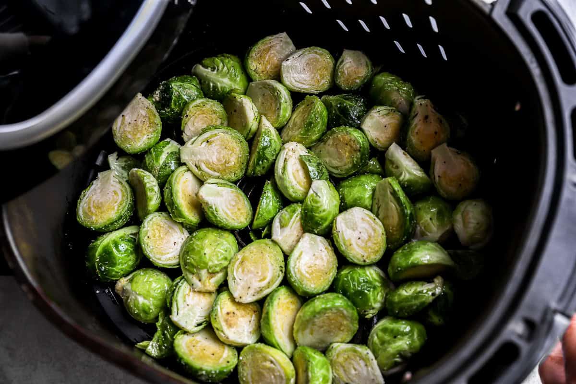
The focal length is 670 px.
length (the brussels sprout at [394, 211]) (inches): 1.4
viewer distance to the brussels sprout at [394, 211] (inches): 13.9
